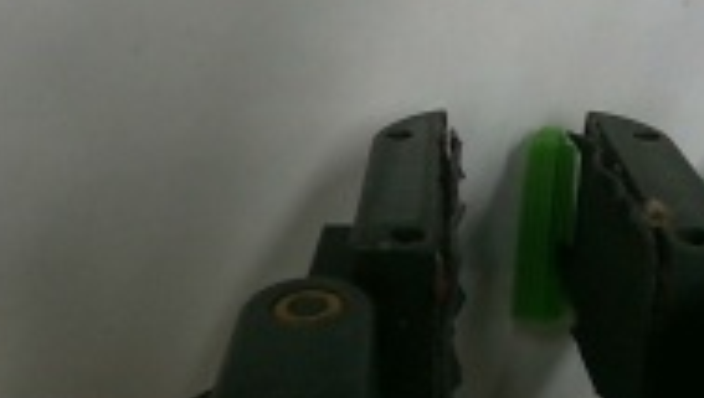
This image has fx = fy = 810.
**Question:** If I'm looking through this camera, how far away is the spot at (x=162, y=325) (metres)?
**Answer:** 0.112 m

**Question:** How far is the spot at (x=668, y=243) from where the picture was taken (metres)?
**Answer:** 0.069 m

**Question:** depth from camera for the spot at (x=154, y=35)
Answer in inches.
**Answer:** 4.4 in

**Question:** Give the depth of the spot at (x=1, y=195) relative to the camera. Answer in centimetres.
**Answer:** 11.3 cm

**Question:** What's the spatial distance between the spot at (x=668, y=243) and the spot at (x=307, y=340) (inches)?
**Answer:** 1.3 in

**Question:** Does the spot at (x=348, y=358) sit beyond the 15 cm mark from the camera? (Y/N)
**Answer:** N

